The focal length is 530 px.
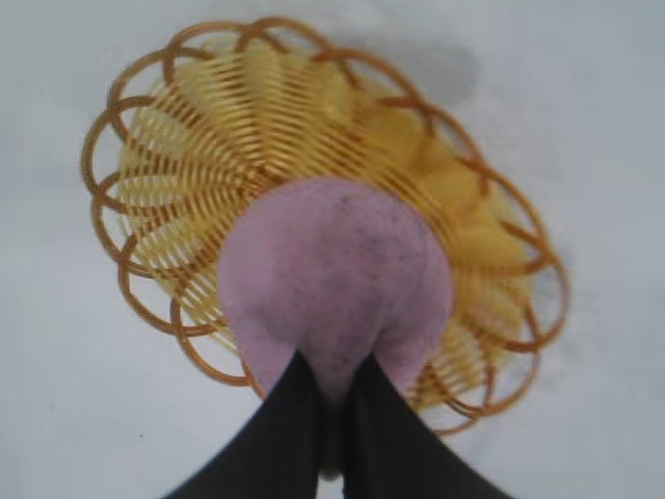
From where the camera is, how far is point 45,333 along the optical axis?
0.231 metres

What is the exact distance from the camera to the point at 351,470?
0.092m

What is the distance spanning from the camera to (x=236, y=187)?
0.204 meters

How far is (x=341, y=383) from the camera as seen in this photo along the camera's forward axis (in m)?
0.102

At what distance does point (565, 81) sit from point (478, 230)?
0.224 ft

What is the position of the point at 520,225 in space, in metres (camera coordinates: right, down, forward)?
(0.061, -0.004, 0.179)

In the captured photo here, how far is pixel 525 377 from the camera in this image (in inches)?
8.66

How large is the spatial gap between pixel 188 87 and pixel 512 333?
14.0 centimetres

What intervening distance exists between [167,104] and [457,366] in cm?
14.0

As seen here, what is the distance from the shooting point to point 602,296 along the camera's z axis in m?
0.213

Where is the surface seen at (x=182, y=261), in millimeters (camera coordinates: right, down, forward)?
(-56, 9, 197)

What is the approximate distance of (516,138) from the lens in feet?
0.670

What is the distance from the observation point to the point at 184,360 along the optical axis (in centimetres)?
23.0

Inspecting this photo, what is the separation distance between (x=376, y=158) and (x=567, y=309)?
3.90 inches

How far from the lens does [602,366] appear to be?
0.718ft

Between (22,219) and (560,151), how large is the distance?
8.52 inches

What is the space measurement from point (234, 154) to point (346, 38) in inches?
2.38

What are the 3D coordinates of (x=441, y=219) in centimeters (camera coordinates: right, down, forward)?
(3.9, -0.7, 19.5)

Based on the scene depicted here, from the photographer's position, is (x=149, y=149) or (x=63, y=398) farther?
(x=63, y=398)

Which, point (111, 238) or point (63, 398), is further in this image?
point (63, 398)
